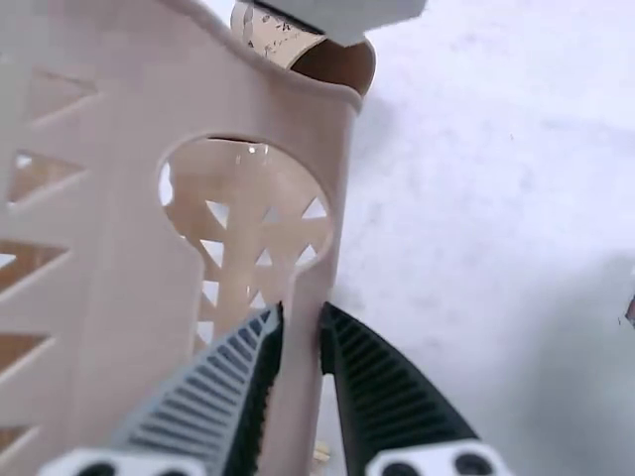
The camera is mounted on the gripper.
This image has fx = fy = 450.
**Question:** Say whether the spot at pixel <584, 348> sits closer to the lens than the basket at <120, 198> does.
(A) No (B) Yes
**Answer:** A

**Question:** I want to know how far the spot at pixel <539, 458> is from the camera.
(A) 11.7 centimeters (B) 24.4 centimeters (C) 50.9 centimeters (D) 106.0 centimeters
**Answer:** B

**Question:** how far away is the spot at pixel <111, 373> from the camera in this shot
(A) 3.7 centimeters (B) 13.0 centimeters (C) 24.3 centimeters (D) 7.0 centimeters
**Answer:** B

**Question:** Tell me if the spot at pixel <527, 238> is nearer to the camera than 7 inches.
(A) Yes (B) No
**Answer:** B

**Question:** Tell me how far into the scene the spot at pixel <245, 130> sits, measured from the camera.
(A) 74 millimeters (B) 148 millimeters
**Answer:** B

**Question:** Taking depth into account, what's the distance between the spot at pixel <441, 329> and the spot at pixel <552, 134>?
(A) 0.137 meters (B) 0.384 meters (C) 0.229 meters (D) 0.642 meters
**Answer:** A

